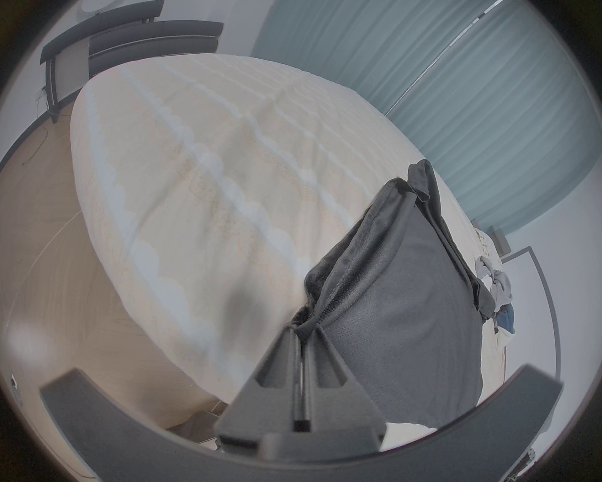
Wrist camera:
Q1. Could you estimate how far point (335,213) is from the camera, in centimetres? Number only.
A1. 15.1

Q2. quick q: point (314,255) under 20 cm from the cam?
A2. Yes

Q3. closest to cam between point (407,110) and point (368,259)?
A3. point (368,259)

Q4. In this picture, how far from the camera is point (418,254), in centimetres? Number only.
A4. 19.2

Q5. How far off is point (322,210) from whoever took this picture, in centimetres? Number only.
A5. 14.5

